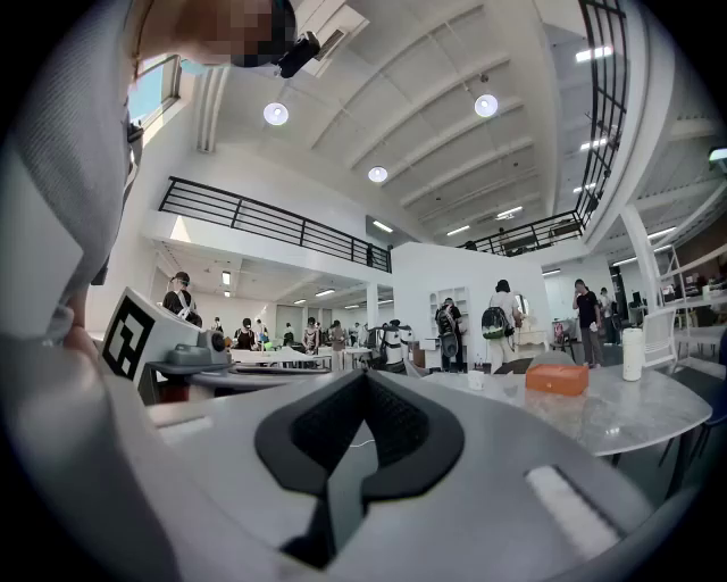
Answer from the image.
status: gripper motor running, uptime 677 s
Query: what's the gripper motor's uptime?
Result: 677 s
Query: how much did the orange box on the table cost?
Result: can't tell from the photo
Query: I'd like the distance from the camera to the spot at (436, 356). (Unit: meters) Answer in a sentence.
Result: The distance between the camera and the spot at (436, 356) comes out to 3.32 m.
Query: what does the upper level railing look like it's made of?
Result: black metal, it seems
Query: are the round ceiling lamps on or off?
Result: they're on
